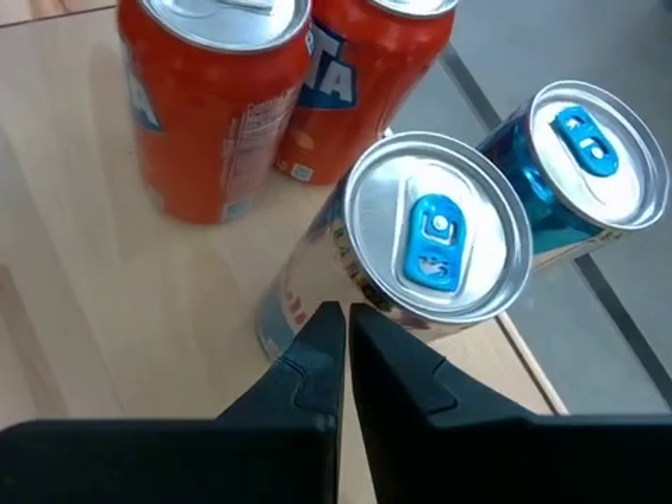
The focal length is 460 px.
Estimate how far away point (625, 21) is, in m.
1.987
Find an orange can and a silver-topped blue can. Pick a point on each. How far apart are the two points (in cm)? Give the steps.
Orange can: at (217, 51), depth ~ 13.0 cm
Silver-topped blue can: at (574, 151), depth ~ 13.5 cm
Offset in the image plane ~ 10.9 cm
Depth offset = 13.5 - 13.0 = 0.5 cm
Total distance = sqrt(offset in the image plane**2 + depth offset**2) = sqrt(10.9**2 + 0.5**2) = 10.9 cm
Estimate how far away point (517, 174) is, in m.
0.137
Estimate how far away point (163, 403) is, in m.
0.204
